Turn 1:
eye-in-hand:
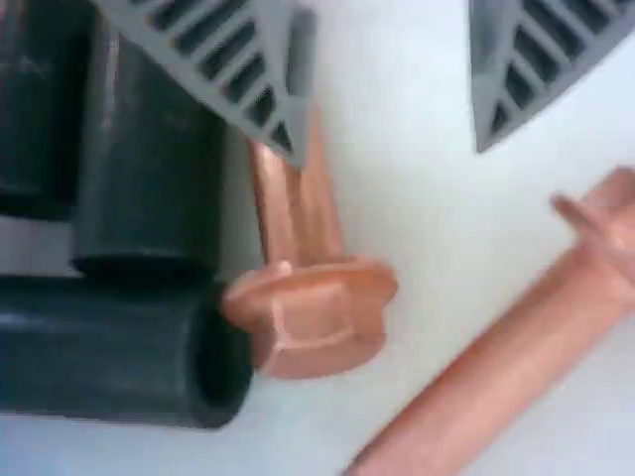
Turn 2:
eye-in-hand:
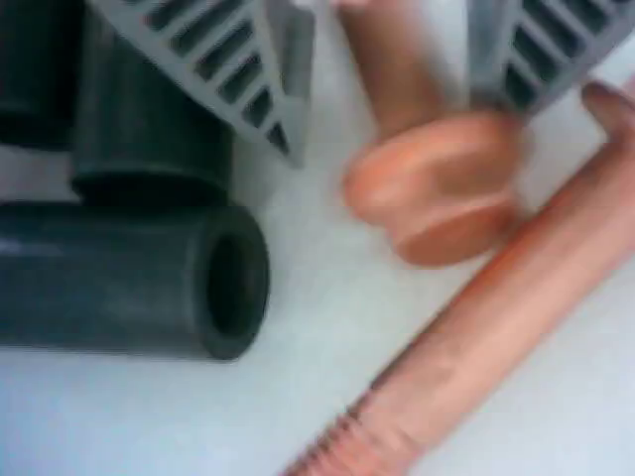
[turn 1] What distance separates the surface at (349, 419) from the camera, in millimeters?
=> 152 mm.
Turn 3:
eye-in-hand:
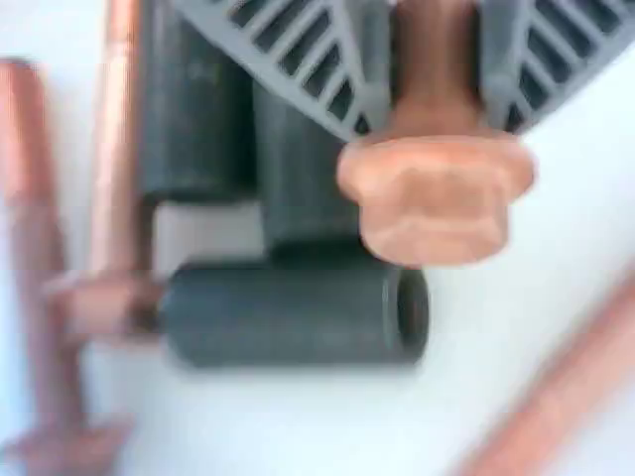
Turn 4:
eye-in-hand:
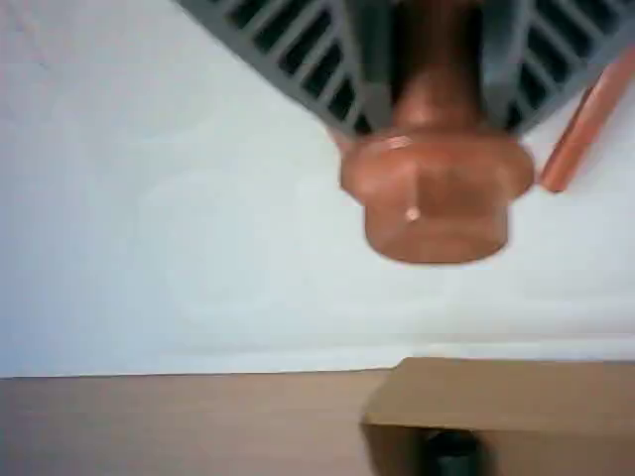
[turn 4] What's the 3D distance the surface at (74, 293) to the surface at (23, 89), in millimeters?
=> 127 mm.
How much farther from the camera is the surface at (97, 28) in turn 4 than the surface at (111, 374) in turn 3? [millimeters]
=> 140 mm.
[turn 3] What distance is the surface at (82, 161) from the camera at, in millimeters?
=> 144 mm.
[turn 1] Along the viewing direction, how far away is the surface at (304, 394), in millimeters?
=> 147 mm.
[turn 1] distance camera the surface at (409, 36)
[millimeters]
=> 134 mm.
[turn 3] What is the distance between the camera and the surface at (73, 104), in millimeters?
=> 142 mm.
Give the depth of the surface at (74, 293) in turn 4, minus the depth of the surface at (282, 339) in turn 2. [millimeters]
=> 127 mm.
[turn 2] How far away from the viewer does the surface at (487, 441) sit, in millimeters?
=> 152 mm.
